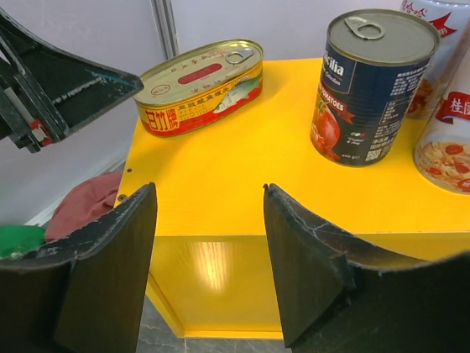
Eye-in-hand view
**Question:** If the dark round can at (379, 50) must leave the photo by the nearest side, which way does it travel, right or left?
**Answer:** right

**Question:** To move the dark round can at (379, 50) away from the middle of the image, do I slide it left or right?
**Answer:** right

